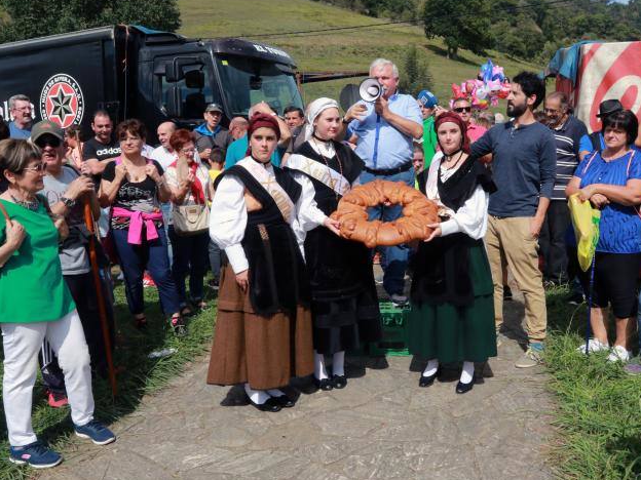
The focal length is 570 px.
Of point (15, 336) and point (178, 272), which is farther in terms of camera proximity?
point (178, 272)

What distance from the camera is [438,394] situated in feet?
14.1

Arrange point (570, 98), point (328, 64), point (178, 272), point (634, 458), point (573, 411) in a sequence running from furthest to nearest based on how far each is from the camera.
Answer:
point (328, 64), point (570, 98), point (178, 272), point (573, 411), point (634, 458)

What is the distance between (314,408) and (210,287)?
11.9ft

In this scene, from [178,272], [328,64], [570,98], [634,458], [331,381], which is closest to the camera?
[634,458]

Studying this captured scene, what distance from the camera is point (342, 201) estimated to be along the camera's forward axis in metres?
4.12

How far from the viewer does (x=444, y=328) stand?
4.20m

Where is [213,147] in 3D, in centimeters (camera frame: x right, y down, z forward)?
(-144, -125, 780)

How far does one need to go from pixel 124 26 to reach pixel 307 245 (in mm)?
8029

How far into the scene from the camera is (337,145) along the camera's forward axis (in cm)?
443

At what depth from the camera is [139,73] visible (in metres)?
10.6

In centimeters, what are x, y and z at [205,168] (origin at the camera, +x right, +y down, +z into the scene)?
(-139, -87, 706)

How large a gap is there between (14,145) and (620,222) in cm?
420

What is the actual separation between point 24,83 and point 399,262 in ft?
29.6

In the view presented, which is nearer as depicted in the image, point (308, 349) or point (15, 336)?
point (15, 336)

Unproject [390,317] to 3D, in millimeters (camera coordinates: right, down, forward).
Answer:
(613, 674, 4970)

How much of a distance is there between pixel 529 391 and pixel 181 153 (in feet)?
14.3

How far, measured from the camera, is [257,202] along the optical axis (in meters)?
3.95

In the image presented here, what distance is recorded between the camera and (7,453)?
371 cm

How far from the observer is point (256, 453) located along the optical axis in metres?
3.66

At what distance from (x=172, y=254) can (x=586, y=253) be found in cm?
435

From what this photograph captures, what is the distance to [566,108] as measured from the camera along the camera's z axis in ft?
20.2

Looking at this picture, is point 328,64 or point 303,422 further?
point 328,64
